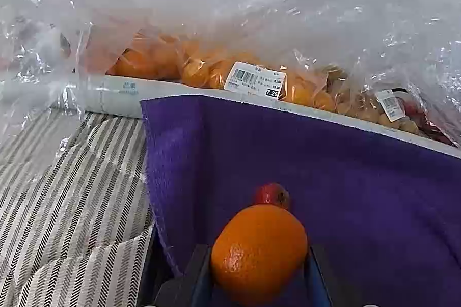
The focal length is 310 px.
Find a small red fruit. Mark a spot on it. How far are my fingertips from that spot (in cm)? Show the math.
Where the fingertips would meet: pixel (258, 255), depth ≈ 13.1 cm
Small red fruit: pixel (270, 194), depth ≈ 19.3 cm
Ahead = object depth − fingertip depth = 19.3 − 13.1 = 6.2 cm
Right of the fingertips ≈ 0.8 cm
Down from the fingertips ≈ -2.2 cm
Distance = √(ahead² + right² + down²) = √(6.2² + 0.8² + (-2.2)²) = 6.6 cm
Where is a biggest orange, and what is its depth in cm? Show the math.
Pixel: (259, 249)
Opposite edges: (225, 291), (290, 213)
Span in the image = √((290 − 225)² + (291 − 213)²) = 102 px
Actual span ≈ 3.7 cm
Distance from the camera = focal length × actual span / span in the image = 310 × 3.7 / 102 = 11.2 cm
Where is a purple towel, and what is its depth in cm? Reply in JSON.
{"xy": [398, 215], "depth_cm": 23.3}
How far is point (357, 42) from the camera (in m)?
0.336
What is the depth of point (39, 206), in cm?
16.9
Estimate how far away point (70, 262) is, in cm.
14.9
